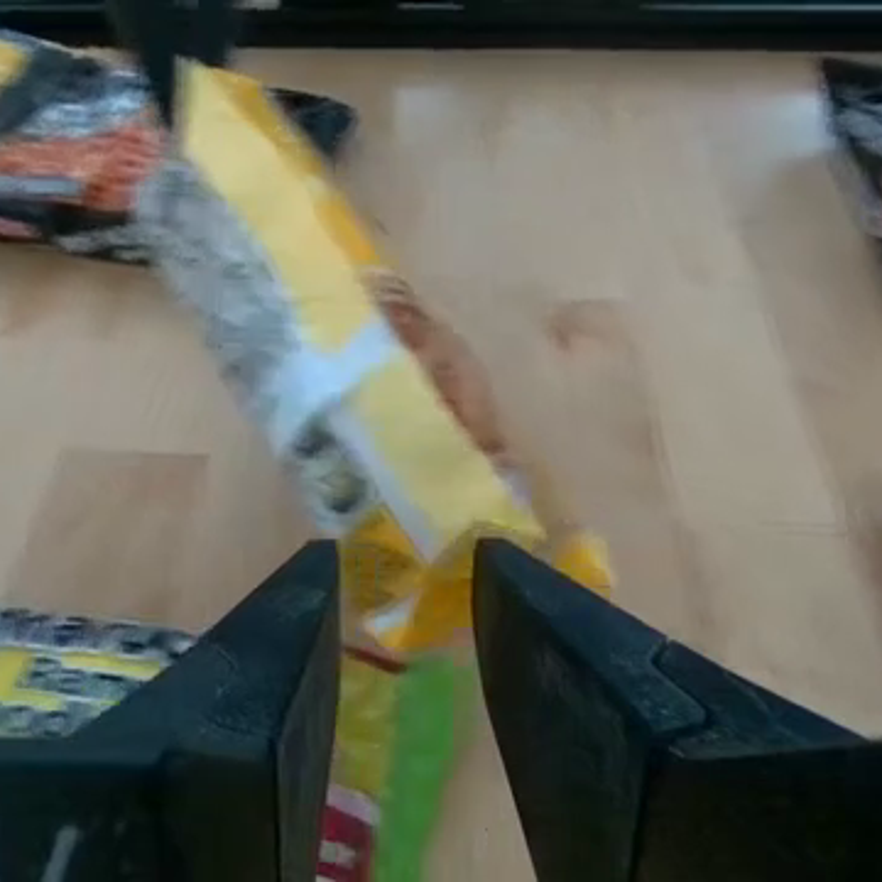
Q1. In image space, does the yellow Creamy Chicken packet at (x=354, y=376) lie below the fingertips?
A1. no

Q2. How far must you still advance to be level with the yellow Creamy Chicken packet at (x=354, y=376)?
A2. 1.8 centimetres

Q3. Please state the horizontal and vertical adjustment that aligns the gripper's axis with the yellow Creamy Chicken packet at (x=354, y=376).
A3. 0.8 centimetres to the left, then 2.5 centimetres up

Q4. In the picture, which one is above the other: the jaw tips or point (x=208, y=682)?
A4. the jaw tips

